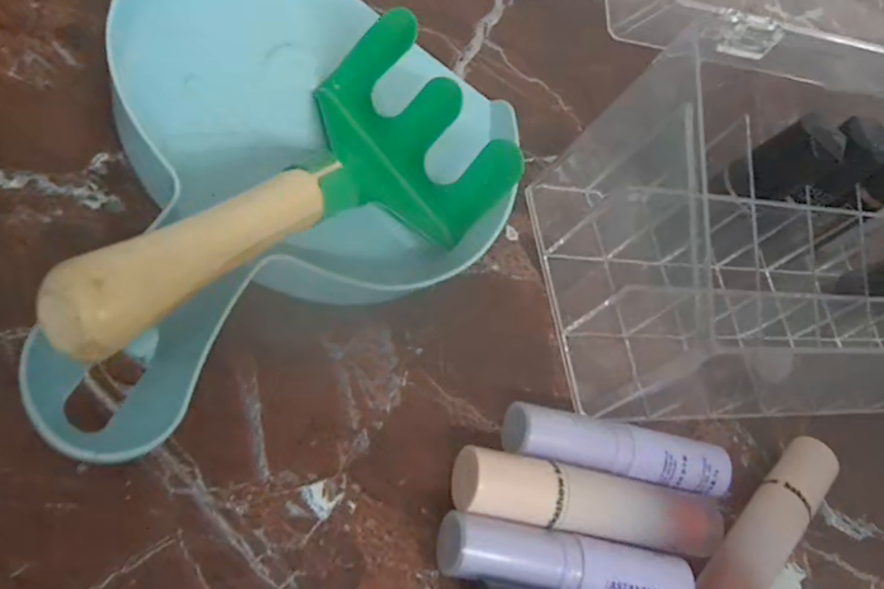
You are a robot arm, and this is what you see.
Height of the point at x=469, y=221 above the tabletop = 16 millimetres
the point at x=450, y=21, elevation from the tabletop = 0 millimetres
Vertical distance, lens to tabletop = 239 millimetres
